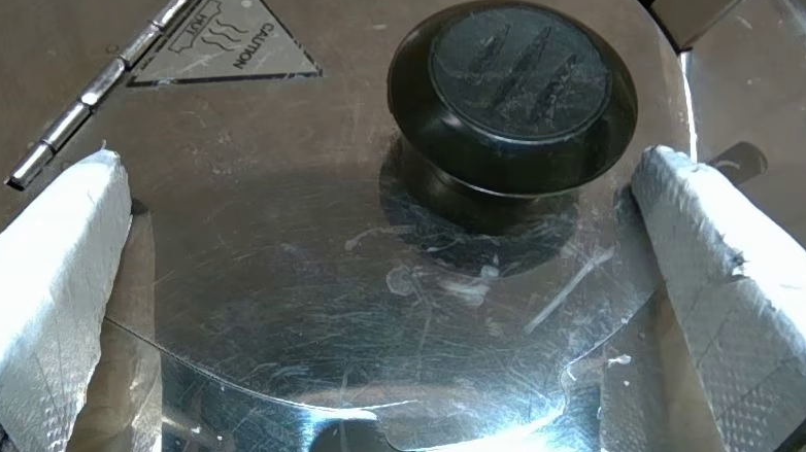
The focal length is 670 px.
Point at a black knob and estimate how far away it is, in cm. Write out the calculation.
Position in the image: (512, 92)
Edge pixels: (401, 43), (622, 154)
Apparent size = sqrt((622 - 401)^2 + (154 - 43)^2) = 247 px
Real size ≈ 4.3 cm
Depth = focal length * real size / apparent size = 670 * 4.3 / 247 = 11.7 cm
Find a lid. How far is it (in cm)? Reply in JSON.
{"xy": [303, 284], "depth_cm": 12.3}
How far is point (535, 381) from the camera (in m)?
0.11
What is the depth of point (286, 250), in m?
0.13
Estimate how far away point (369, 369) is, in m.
0.12
